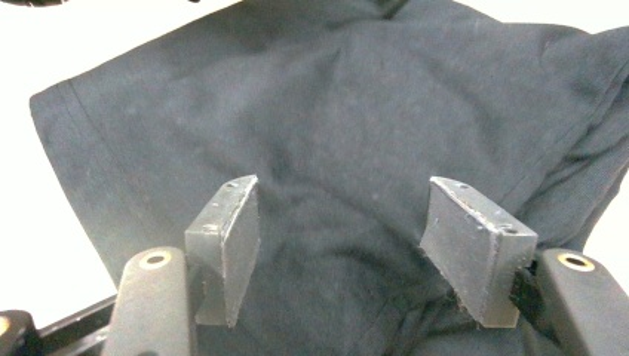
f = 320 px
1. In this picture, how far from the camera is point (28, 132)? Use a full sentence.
Relative to the camera, point (28, 132) sits at a depth of 20.1cm.
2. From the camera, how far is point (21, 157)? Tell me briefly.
The range from the camera to point (21, 157) is 18.9cm.
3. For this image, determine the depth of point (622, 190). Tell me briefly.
Point (622, 190) sits 15.3cm from the camera.
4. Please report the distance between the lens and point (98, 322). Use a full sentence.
From the look of it, point (98, 322) is 6.2cm from the camera.
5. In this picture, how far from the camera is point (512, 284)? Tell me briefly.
The depth of point (512, 284) is 6.9cm.
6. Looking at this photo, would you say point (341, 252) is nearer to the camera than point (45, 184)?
yes
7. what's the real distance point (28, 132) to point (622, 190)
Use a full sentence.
The direct distance between point (28, 132) and point (622, 190) works out to 33.1cm.
